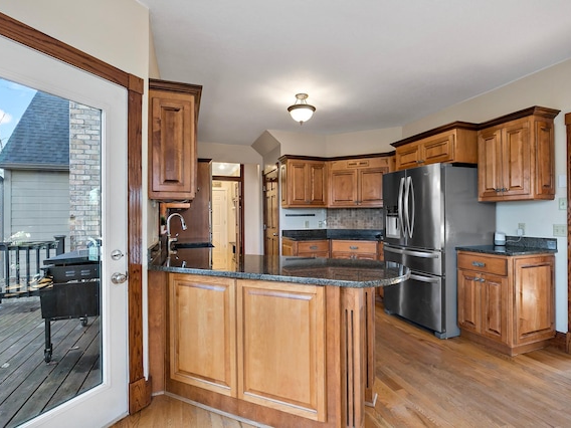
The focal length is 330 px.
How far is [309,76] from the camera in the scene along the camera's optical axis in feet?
10.8

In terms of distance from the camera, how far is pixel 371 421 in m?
1.91

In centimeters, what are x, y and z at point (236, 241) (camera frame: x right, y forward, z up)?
(-99, 681, -57)

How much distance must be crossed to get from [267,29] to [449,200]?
7.46 ft

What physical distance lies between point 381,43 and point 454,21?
1.75ft

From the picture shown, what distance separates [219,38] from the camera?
2559 mm

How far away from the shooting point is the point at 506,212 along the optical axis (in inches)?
134

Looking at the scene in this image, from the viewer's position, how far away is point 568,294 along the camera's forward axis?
112 inches

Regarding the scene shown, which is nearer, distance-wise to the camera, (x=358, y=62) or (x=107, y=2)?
(x=107, y=2)

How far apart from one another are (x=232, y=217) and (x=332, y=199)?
13.2 ft

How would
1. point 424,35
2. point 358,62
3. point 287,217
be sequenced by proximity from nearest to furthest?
point 424,35
point 358,62
point 287,217

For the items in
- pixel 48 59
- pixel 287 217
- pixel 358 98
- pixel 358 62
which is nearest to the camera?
pixel 48 59

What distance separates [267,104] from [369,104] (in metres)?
1.27

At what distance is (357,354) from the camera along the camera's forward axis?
1.67m

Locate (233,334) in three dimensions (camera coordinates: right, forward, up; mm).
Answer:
(-300, 1932, -697)

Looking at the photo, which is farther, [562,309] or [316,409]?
[562,309]

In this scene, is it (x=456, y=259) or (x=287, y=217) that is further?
(x=287, y=217)

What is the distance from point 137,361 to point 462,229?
3057mm

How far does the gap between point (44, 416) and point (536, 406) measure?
9.05 feet

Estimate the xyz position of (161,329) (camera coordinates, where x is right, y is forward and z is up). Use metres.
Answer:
(-0.81, 2.19, -0.75)

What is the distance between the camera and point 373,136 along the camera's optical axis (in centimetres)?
526

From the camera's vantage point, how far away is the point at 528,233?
3.19 m

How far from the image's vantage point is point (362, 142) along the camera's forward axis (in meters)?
5.33
